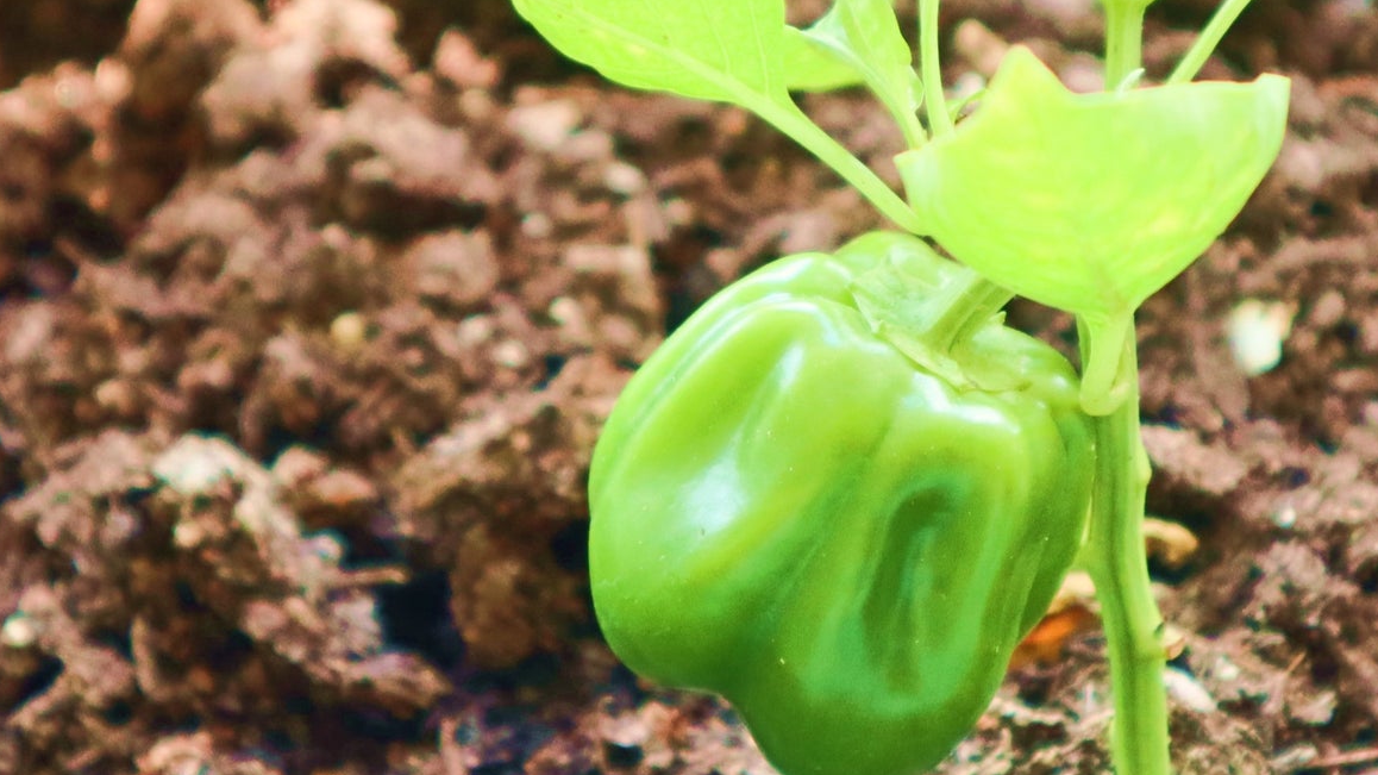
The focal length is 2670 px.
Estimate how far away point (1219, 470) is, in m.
0.392
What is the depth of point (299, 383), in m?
0.422
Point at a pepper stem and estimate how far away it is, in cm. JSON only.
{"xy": [1132, 666], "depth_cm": 31.1}
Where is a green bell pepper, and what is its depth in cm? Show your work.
Location: (841, 510)
Edges: (764, 754), (925, 247)
Span in the image = √((925 - 764)² + (754 - 247)²) = 532 px
Real span ≈ 6.1 cm
Distance from the camera = focal length · real span / span in the image = 2670 · 6.1 / 532 = 30.6 cm
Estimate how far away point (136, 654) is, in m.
0.391
